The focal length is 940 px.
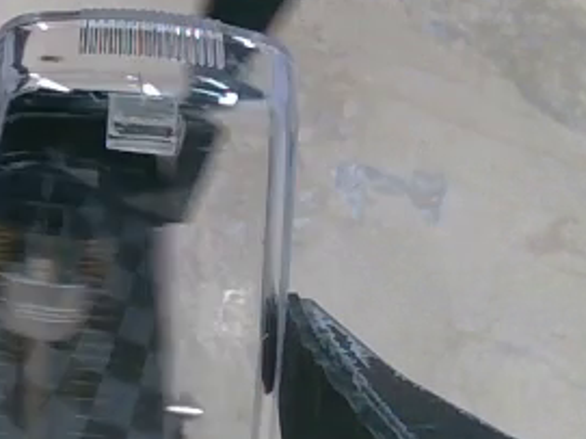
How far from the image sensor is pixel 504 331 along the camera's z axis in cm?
43.7

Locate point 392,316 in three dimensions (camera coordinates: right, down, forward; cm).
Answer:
(4.0, 4.2, 42.3)

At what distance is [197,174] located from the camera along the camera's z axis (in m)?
0.12

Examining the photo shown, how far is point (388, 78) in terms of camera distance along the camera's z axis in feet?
1.65

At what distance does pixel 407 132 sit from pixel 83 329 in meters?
0.37

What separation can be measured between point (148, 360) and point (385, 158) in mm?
351

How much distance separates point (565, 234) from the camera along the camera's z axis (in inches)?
18.85

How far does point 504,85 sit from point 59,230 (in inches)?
17.00

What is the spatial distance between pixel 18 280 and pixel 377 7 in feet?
1.42

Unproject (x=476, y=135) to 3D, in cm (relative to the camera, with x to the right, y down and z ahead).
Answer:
(8.9, -4.3, 49.8)

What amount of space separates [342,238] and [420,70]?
123mm

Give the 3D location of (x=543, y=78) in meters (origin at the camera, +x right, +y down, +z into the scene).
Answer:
(0.130, -0.076, 0.535)

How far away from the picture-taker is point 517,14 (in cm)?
55.9

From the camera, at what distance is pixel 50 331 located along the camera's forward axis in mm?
126

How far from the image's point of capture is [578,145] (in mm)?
514

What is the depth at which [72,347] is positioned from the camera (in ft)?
0.42

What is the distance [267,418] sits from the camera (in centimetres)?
13.8
